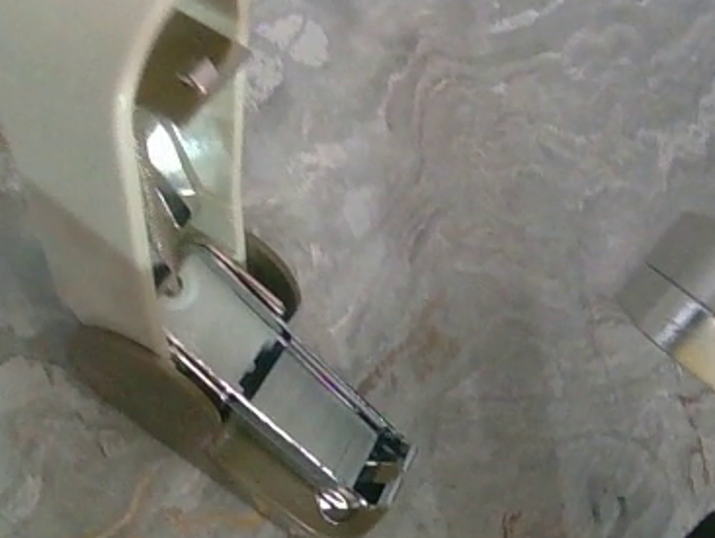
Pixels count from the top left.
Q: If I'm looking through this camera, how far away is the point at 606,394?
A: 20.7 cm
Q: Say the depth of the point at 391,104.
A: 18.1 cm
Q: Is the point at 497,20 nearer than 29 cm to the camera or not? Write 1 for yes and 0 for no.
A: 1
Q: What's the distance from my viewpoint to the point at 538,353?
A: 19.3 cm
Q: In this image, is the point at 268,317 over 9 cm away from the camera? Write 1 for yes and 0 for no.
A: 1
